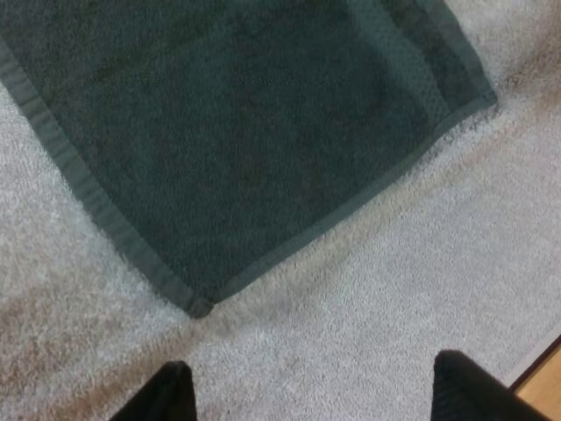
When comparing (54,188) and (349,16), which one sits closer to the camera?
(54,188)

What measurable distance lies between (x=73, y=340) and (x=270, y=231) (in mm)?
114

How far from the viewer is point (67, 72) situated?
27.8 centimetres

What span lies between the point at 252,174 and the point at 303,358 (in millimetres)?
106

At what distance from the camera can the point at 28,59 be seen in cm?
27.4

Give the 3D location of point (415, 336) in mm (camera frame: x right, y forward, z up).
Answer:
(74, 320, -70)

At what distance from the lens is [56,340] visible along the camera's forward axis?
0.839ft

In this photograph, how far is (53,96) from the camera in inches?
10.80

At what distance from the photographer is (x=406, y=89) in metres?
0.350

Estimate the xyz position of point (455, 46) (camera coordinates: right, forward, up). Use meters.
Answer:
(0.113, 0.372, 0.120)

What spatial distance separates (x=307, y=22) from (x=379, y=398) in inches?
8.99

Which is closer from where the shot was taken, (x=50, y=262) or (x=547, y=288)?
(x=50, y=262)

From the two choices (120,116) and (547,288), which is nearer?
(120,116)

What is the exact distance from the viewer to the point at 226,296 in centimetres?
28.7

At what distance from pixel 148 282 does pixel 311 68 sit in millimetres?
160

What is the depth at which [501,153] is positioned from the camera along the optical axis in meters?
0.369

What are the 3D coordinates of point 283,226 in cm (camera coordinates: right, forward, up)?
(-0.5, 30.5, -0.4)

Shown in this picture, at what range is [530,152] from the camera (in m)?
0.378

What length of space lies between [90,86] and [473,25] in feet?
0.867

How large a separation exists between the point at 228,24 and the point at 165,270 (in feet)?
0.480

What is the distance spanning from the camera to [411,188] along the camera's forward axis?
33.9 cm
